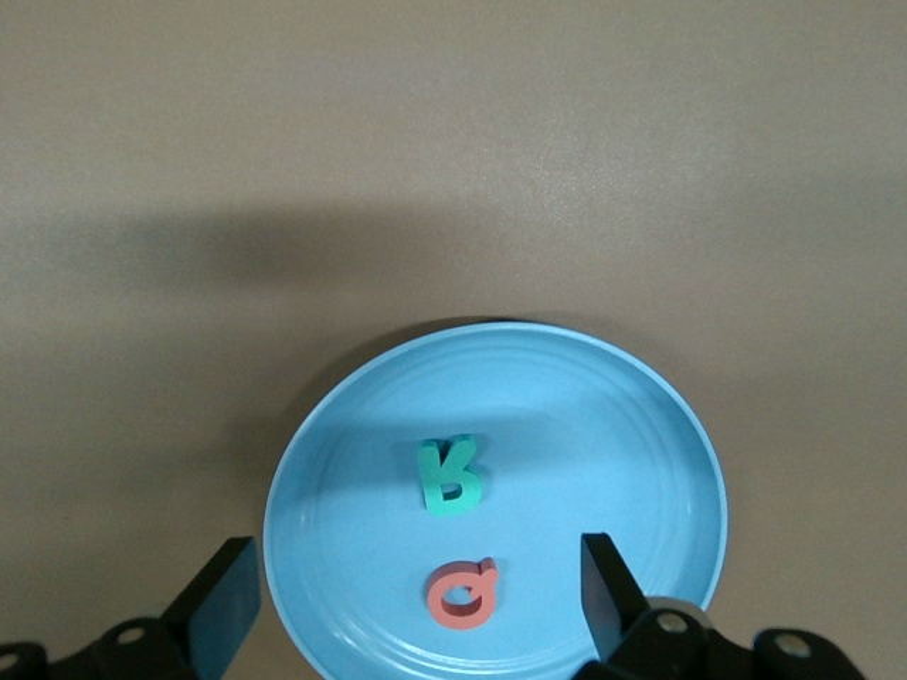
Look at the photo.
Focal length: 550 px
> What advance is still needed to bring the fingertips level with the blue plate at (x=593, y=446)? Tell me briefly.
0.082 meters or so.
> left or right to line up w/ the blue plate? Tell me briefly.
Right, I think.
